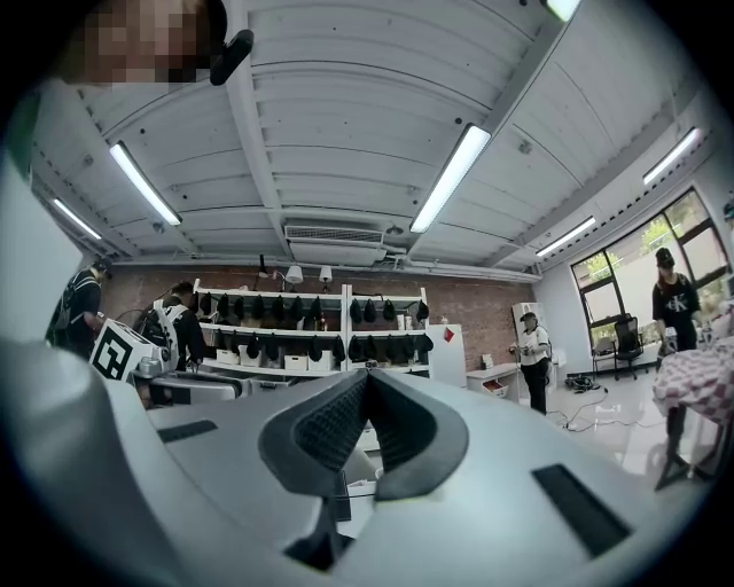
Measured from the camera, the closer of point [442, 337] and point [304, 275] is point [442, 337].
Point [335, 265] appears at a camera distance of 2.94 m.
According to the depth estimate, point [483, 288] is 3.48 m from the camera.
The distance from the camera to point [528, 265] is 3.60 m.
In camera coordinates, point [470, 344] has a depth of 2.97 m.
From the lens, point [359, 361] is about 2.03 m away.
